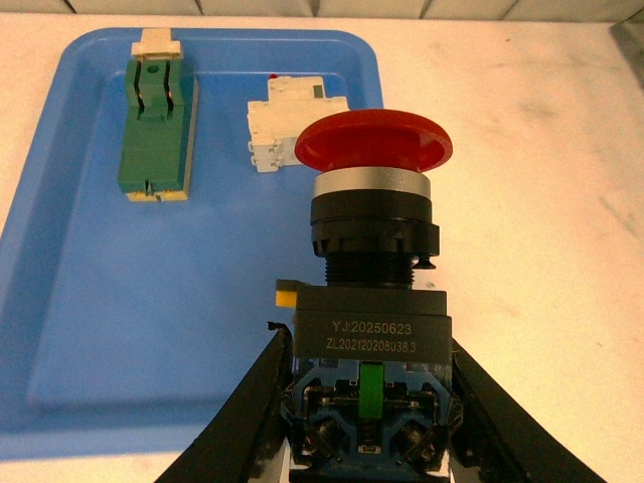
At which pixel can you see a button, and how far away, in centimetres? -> (x=372, y=253), 8.2cm
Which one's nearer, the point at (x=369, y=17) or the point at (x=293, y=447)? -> the point at (x=293, y=447)
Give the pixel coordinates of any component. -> (x=293, y=125)
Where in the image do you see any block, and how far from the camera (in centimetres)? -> (x=156, y=132), 29.5cm
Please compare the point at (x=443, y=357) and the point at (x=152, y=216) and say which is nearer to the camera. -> the point at (x=443, y=357)
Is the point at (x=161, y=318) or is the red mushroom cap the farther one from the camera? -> the point at (x=161, y=318)
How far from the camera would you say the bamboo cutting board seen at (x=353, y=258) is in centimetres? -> No bamboo cutting board in view, so I can't say.
